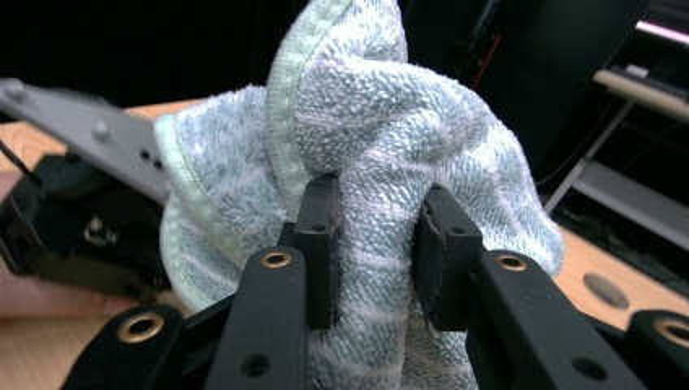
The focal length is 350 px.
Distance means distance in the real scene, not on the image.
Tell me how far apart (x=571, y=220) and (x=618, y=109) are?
648 millimetres

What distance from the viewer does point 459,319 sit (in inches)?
3.15

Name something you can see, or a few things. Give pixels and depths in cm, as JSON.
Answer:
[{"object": "towel", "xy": [374, 236], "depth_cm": 9.1}, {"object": "lighter green hem", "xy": [285, 98], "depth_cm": 10.1}]

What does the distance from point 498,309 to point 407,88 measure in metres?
0.06

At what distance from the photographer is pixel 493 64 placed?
1708 millimetres

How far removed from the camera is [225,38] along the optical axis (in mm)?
1185

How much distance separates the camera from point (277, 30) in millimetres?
1302

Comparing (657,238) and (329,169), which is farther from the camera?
(657,238)

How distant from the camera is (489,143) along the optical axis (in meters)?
0.12

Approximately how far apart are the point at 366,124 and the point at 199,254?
0.08m

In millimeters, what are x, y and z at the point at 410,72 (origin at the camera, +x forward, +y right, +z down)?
(96, 18, -33)

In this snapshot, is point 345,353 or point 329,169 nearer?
point 345,353

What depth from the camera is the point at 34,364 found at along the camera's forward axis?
0.20 m

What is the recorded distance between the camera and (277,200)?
0.12 m

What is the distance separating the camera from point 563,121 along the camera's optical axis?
1.38 metres

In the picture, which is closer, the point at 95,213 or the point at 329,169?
the point at 329,169

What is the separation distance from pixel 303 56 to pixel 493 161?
0.07 meters

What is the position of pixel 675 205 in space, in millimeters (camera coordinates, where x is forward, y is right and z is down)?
(1402, 1323, 43)
